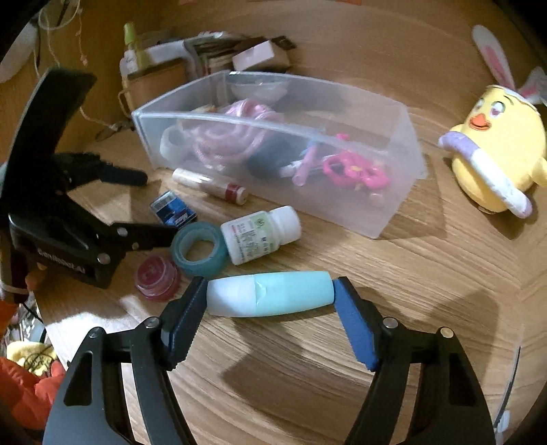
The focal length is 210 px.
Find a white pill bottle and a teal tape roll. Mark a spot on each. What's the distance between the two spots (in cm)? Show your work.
White pill bottle: at (255, 235), depth: about 13.0 cm
Teal tape roll: at (200, 230), depth: about 14.7 cm
Offset across the image: about 4.1 cm
Depth offset = 14.7 - 13.0 = 1.7 cm
Straight-line distance = sqrt(offset across the image^2 + depth offset^2) = sqrt(4.1^2 + 1.7^2) = 4.4 cm
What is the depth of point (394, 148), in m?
0.186
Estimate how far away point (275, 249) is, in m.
0.138
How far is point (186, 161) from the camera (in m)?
0.190
